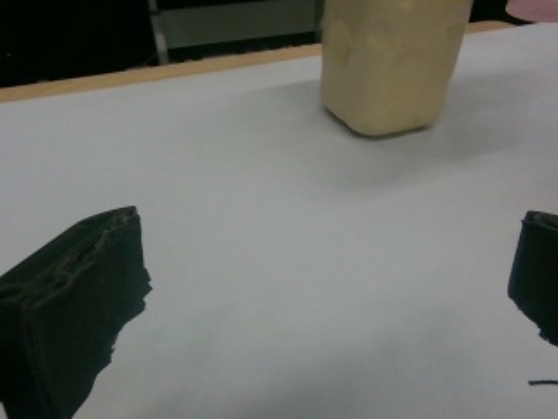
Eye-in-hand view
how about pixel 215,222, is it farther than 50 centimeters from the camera no
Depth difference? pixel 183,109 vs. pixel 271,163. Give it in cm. about 6.7 centimeters
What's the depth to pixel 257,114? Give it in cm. about 32.8 centimeters
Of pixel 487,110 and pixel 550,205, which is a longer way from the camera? pixel 487,110
